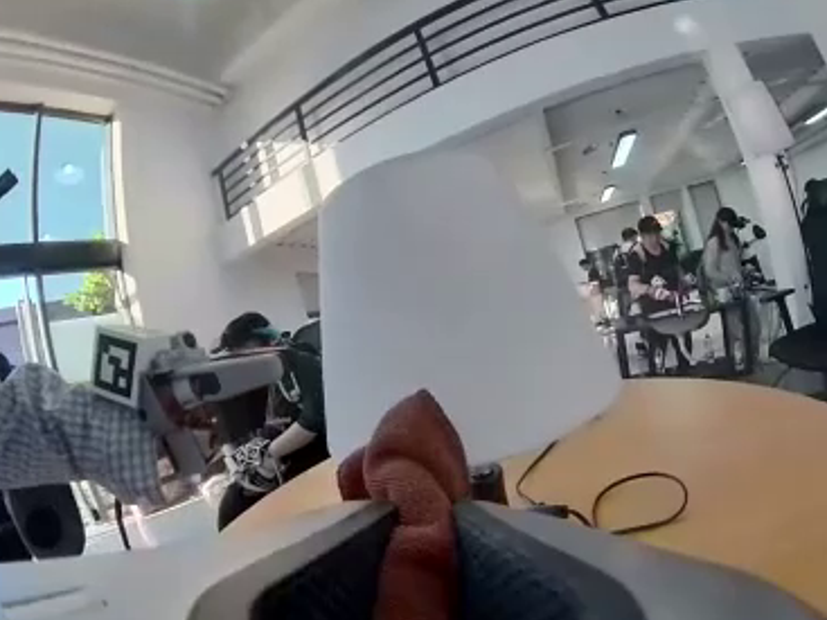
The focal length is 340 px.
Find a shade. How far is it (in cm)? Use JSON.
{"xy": [447, 300], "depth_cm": 16.6}
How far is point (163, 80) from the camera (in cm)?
275.0
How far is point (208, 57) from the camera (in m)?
2.876
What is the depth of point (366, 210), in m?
0.182
